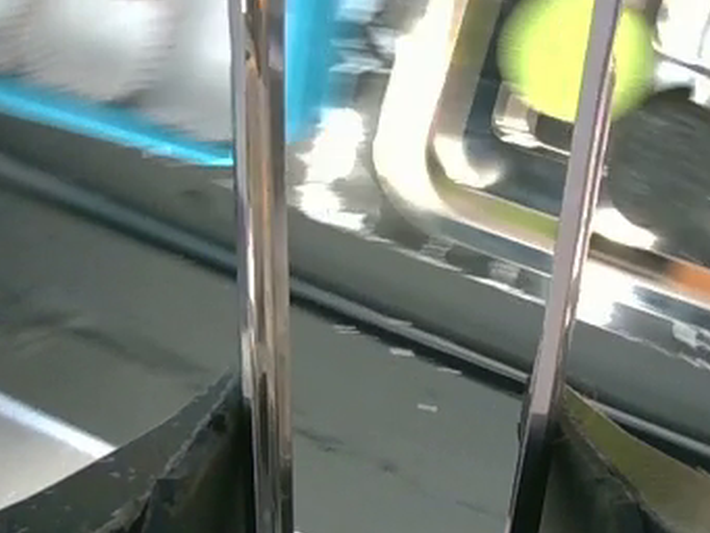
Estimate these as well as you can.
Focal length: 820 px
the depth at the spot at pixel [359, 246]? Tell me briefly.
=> The range from the camera to the spot at pixel [359, 246] is 34.8 centimeters.
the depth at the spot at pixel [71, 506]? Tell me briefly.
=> The range from the camera to the spot at pixel [71, 506] is 8.7 centimeters.
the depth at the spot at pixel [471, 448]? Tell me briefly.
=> The range from the camera to the spot at pixel [471, 448] is 35.3 centimeters.
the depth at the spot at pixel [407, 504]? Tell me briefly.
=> The range from the camera to the spot at pixel [407, 504] is 37.3 centimeters.
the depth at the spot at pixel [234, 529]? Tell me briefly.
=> The range from the camera to the spot at pixel [234, 529] is 11.9 centimeters.
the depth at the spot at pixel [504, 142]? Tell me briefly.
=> The range from the camera to the spot at pixel [504, 142] is 30.3 centimeters.
